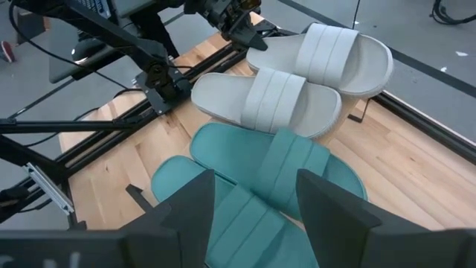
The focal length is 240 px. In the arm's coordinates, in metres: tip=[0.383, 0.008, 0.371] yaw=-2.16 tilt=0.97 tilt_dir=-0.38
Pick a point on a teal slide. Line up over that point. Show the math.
Teal slide: at (255, 159)
Spot straight below the gripper: (299, 247)
Offset right in the picture ~ -0.045 m
Offset up in the picture ~ 0.116 m
Picture right, in the arm's axes = (cos(yaw), sin(yaw)) = (cos(-2.16), sin(-2.16)) = (-0.556, -0.831)
Picture up, in the arm's axes = (-sin(yaw), cos(yaw)) = (0.831, -0.556)
Move = offset right * picture right + offset up * picture up = -0.045 * (-0.556, -0.831) + 0.116 * (0.831, -0.556) = (0.121, -0.027) m
New position = tip + move = (0.383, 0.008) + (0.121, -0.027) = (0.504, -0.019) m
Distance to move = sqrt(0.121**2 + (-0.027)**2) = 0.124 m
Lined up already (within 0.02 m)? 0.124 >= 0.02, so no
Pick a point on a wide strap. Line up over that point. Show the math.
Wide strap: at (277, 88)
Spot straight below the gripper: (299, 247)
Offset right in the picture ~ 0.001 m
Offset up in the picture ~ 0.210 m
Picture right, in the arm's axes = (cos(yaw), sin(yaw)) = (cos(-2.16), sin(-2.16)) = (-0.556, -0.831)
Picture up, in the arm's axes = (-sin(yaw), cos(yaw)) = (0.831, -0.556)
Move = offset right * picture right + offset up * picture up = 0.001 * (-0.556, -0.831) + 0.210 * (0.831, -0.556) = (0.174, -0.118) m
New position = tip + move = (0.383, 0.008) + (0.174, -0.118) = (0.557, -0.110) m
Distance to move = sqrt(0.174**2 + (-0.118)**2) = 0.210 m
Lined up already (within 0.02 m)? 0.210 >= 0.02, so no
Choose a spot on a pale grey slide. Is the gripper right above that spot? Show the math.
Pale grey slide: at (266, 101)
Spot straight below the gripper: (299, 247)
Offset right in the picture ~ -0.017 m
Offset up in the picture ~ 0.192 m
Picture right, in the arm's axes = (cos(yaw), sin(yaw)) = (cos(-2.16), sin(-2.16)) = (-0.556, -0.831)
Picture up, in the arm's axes = (-sin(yaw), cos(yaw)) = (0.831, -0.556)
Move = offset right * picture right + offset up * picture up = -0.017 * (-0.556, -0.831) + 0.192 * (0.831, -0.556) = (0.169, -0.093) m
New position = tip + move = (0.383, 0.008) + (0.169, -0.093) = (0.552, -0.085) m
Distance to move = sqrt(0.169**2 + (-0.093)**2) = 0.193 m
Lined up (within 0.02 m)? 0.193 >= 0.02, so no
